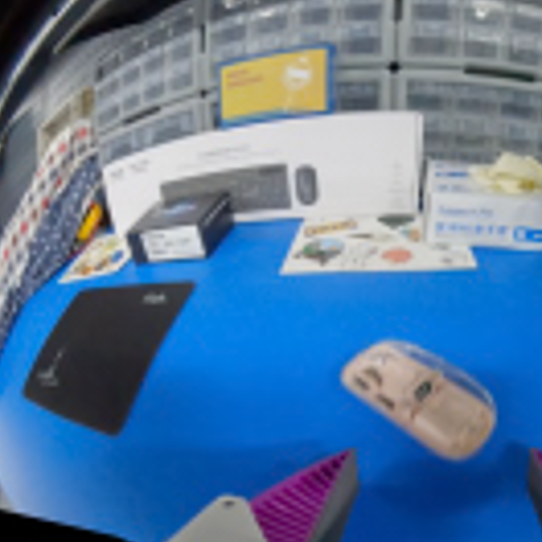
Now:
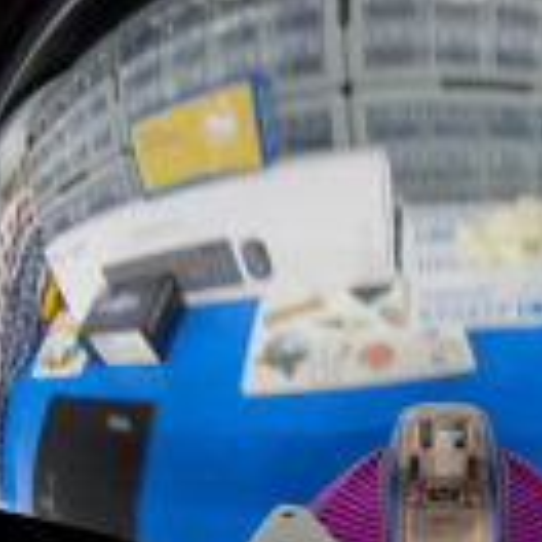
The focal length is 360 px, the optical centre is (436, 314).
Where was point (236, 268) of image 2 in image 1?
[286, 192]
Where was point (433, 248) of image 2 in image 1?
[450, 179]
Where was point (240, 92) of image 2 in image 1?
[318, 53]
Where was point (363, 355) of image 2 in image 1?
[386, 254]
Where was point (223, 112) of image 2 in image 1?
[302, 66]
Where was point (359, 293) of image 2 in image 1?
[386, 221]
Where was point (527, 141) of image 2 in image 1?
[531, 120]
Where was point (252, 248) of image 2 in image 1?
[304, 174]
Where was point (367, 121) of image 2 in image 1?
[407, 92]
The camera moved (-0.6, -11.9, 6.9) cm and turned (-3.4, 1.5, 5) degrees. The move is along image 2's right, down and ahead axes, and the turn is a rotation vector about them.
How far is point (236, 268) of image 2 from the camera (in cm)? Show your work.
In image 1: (286, 192)
Lens distortion: too large to triangulate
Depth ≈ 34.6 cm
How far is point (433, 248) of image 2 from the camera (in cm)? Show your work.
In image 1: (450, 179)
Lens distortion: too large to triangulate
Depth ≈ 31.8 cm
